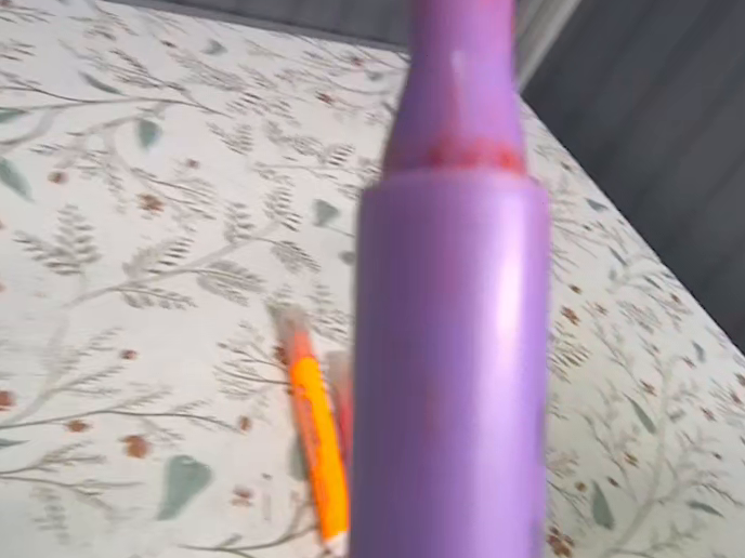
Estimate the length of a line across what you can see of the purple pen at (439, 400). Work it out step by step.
Physical size ~ 1.4 cm
Endpoints: (352, 400), (544, 402)
Size in the image = sqrt((544 - 352)**2 + (402 - 400)**2) = 192 px
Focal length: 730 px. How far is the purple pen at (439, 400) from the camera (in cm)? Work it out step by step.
Distance = focal length * physical size / size in the image = 730 * 1.4 / 192 = 5.3 cm
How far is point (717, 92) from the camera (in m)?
0.743
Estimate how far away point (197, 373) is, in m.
0.354
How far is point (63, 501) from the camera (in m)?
0.282
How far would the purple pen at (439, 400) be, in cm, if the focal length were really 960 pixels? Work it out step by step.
Distance = focal length * physical size / size in the image = 960 * 1.4 / 192 = 7.0 cm
